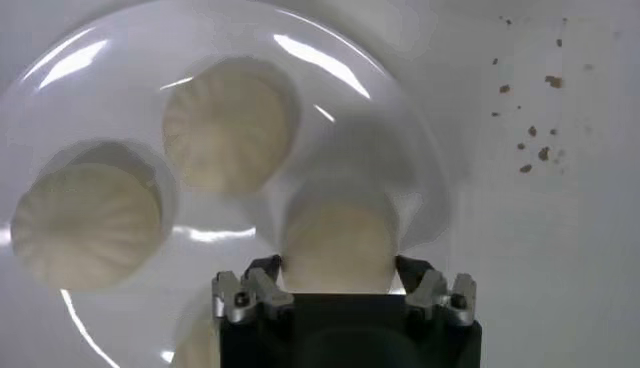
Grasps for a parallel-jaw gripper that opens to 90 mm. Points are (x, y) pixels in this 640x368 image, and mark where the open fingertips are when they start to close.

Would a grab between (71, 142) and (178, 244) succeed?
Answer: No

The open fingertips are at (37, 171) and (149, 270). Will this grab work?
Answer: Yes

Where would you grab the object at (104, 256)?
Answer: [[53, 161], [139, 278]]

